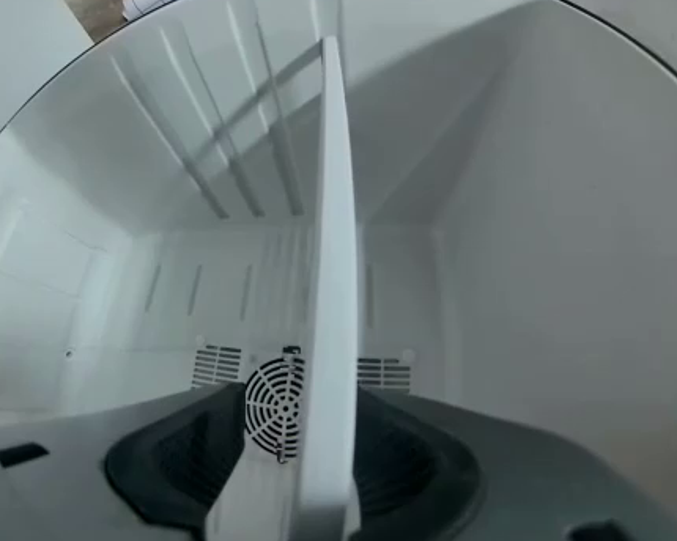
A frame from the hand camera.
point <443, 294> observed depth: 0.21 metres
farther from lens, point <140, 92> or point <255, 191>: Point <255, 191>
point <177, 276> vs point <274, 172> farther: Point <177, 276>
